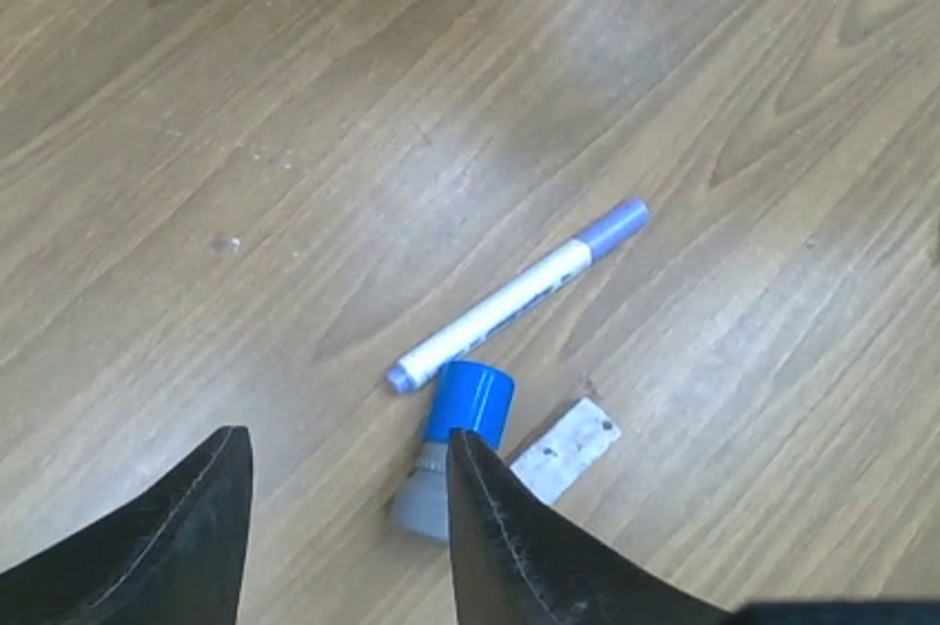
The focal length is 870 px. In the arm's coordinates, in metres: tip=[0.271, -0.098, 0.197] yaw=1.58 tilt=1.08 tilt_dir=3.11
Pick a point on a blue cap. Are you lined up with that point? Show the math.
Blue cap: at (475, 393)
Going straight down, the gripper lands at: (329, 484)
Gap right in the picture ≈ 0.051 m
Gap up in the picture ≈ 0.031 m
Picture right, in the arm's axes = (cos(yaw), sin(yaw)) = (cos(1.58), sin(1.58)) = (-0.009, 1.000)
Picture up, in the arm's axes = (-sin(yaw), cos(yaw)) = (-1.000, -0.009)
Move = gap right × picture right + gap up × picture up = 0.051 × (-0.009, 1.000) + 0.031 × (-1.000, -0.009) = (-0.031, 0.051) m
Goal = tip + move = (0.271, -0.098) + (-0.031, 0.051) = (0.240, -0.047) m
Distance to move = √((-0.031)² + 0.051²) = 0.060 m
Lined up (within 0.02 m)? 0.060 ≥ 0.02, so no
